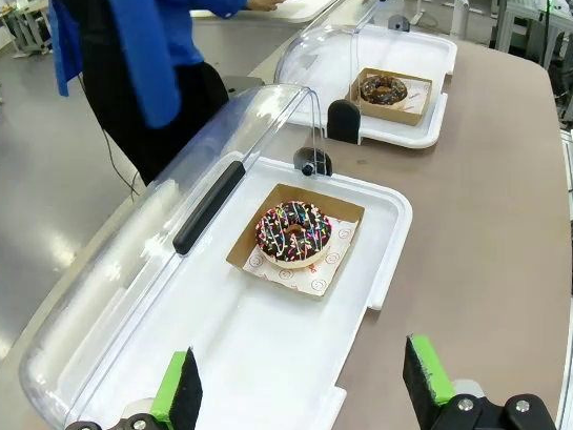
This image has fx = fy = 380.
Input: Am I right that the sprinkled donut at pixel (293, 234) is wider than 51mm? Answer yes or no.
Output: Yes
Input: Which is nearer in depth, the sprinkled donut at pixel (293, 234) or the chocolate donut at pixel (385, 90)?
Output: The sprinkled donut
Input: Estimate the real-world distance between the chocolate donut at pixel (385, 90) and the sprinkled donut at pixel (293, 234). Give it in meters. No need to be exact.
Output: Around 0.36m
